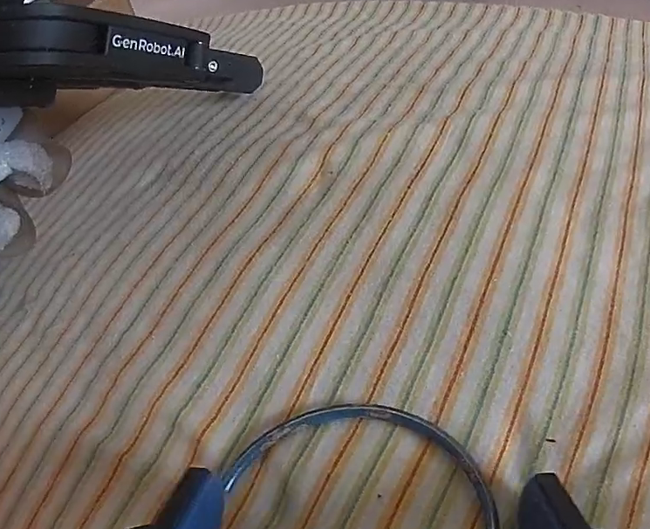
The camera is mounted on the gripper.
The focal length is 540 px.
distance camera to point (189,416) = 143 millimeters
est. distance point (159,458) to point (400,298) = 82 millimeters
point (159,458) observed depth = 137 millimeters
